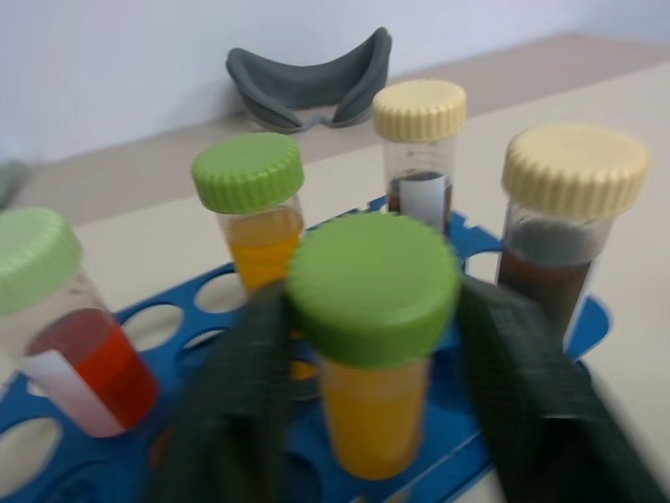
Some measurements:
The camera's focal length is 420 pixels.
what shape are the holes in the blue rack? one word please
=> round
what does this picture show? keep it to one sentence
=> a dark gripper reaching around a green-capped tube of orange liquid in a blue rack, with other capped tubes around it and a grey curved object on the table behind.
Let me know the depth of the yellow-orange tube at (374, 357). I need it in inches.
=> 3.2
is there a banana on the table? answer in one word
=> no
